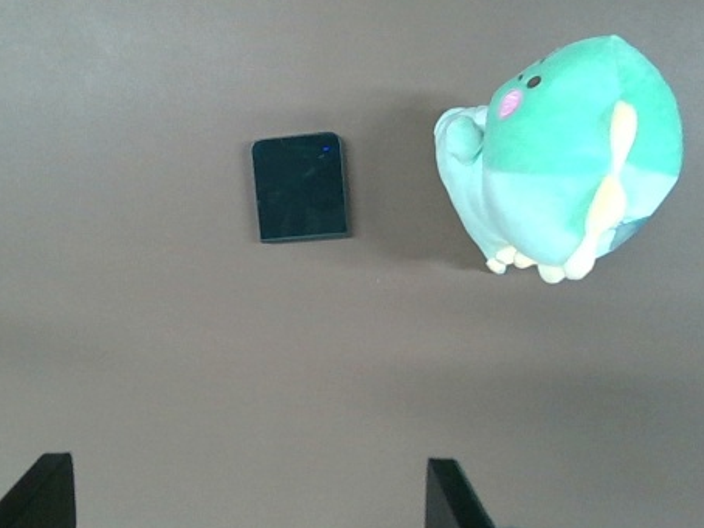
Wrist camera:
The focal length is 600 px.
Input: To aim straight at the black phone near (300,174), how far up or down in the end effector's frame should the gripper travel? Roughly is fine.
Output: 86 mm up
Input: Break down the path from the hand to the plush near (555,173) into its three gripper-frame parts. Roughly is fine.
Output: 150 mm to the right, 84 mm up and 162 mm forward
Input: What lateral offset separates the black phone near (300,174) from the gripper's fingertips? Roughly is fine.
Output: 18 mm to the right
Input: What forward advance puts the fingertips level with the black phone near (300,174)? Roughly is fine.
Output: approx. 332 mm
